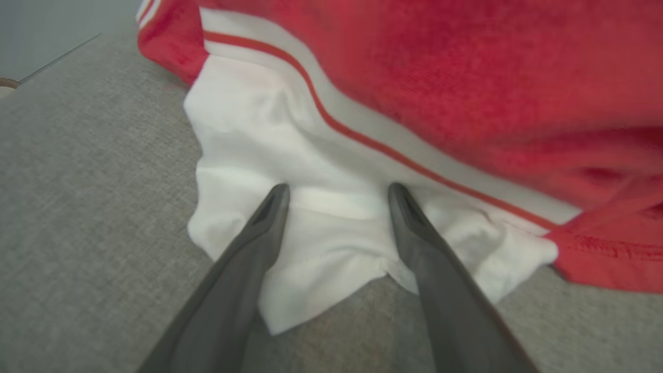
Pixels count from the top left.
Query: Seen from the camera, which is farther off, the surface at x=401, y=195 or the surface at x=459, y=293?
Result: surface at x=401, y=195
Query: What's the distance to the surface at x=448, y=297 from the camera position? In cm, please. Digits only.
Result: 6.3
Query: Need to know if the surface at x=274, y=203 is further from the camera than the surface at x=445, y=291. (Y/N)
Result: Y
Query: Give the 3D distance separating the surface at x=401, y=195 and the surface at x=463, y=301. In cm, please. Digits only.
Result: 4.2
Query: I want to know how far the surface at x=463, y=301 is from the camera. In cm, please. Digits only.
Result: 6.1
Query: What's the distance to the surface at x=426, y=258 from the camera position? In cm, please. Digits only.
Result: 7.3
